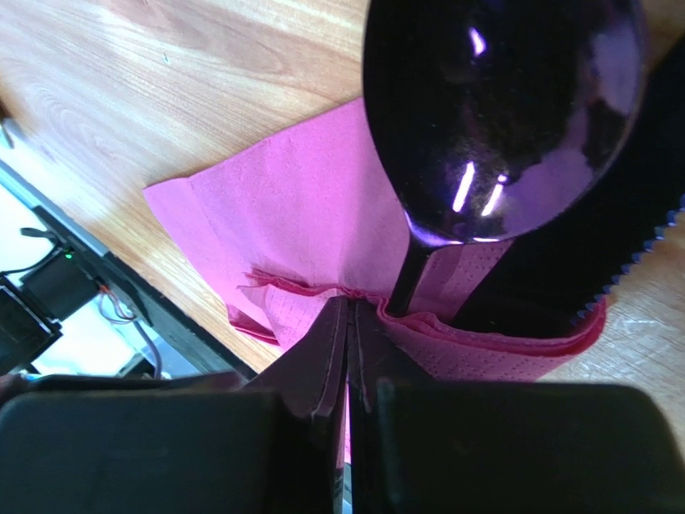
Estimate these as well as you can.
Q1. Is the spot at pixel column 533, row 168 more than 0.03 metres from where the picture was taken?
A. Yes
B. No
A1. A. Yes

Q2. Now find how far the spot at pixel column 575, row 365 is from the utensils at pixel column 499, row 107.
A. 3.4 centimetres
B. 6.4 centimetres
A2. B. 6.4 centimetres

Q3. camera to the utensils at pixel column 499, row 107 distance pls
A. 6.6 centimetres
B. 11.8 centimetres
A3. A. 6.6 centimetres

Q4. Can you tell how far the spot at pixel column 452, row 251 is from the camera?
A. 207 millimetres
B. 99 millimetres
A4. B. 99 millimetres

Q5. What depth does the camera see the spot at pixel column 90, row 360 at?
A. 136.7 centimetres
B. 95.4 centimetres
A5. B. 95.4 centimetres

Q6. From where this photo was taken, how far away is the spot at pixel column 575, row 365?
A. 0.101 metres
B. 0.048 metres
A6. A. 0.101 metres

